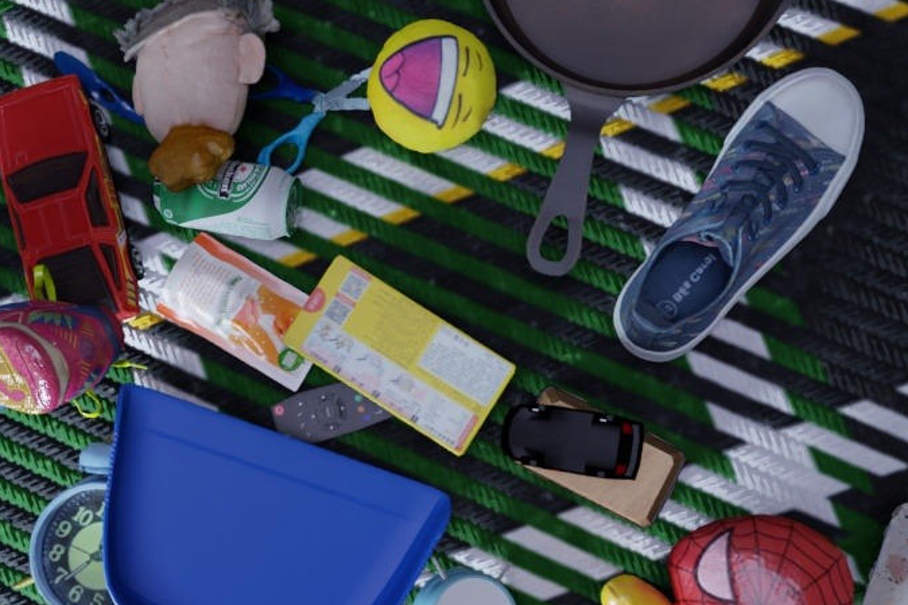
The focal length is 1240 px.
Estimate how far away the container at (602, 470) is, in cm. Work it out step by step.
Opposite edges: (509, 411), (671, 493)
True span ≈ 12.5 cm
Span in pixels = √((671 − 509)² + (493 − 411)²) = 182 px
Distance from the camera = focal length × true span / span in pixels = 1240 × 12.5 / 182 = 85.2 cm
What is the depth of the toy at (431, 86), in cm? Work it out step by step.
Opposite edges: (431, 19), (431, 153)
True span ≈ 9.6 cm
Span in pixels = 153 − 19 = 134 px
Distance from the camera = focal length × true span / span in pixels = 1240 × 9.6 / 134 = 88.8 cm
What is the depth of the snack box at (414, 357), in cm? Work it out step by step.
Opposite edges: (309, 296), (490, 412)
True span ≈ 15.3 cm
Span in pixels = √((490 − 309)² + (412 − 296)²) = 215 px
Distance from the camera = focal length × true span / span in pixels = 1240 × 15.3 / 215 = 88.2 cm
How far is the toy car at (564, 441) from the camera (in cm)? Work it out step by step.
Opposite edges: (501, 430), (641, 452)
True span ≈ 9.3 cm
Span in pixels = √((641 − 501)² + (452 − 430)²) = 142 px
Distance from the camera = focal length × true span / span in pixels = 1240 × 9.3 / 142 = 81.2 cm
